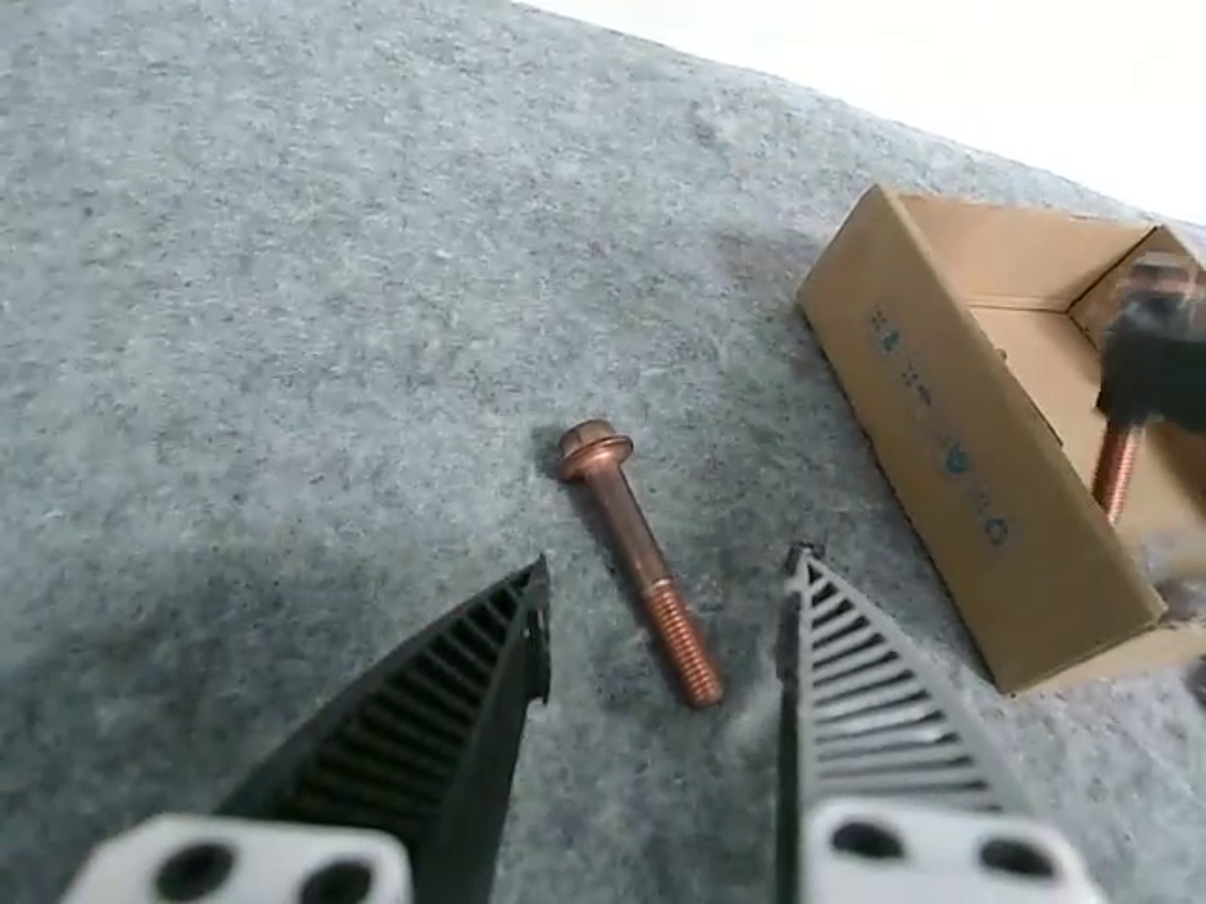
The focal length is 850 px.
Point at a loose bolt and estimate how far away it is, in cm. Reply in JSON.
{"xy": [637, 556], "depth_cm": 21.7}
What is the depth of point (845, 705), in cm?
9.3
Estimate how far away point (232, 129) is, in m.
0.28
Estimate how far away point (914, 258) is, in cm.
26.9
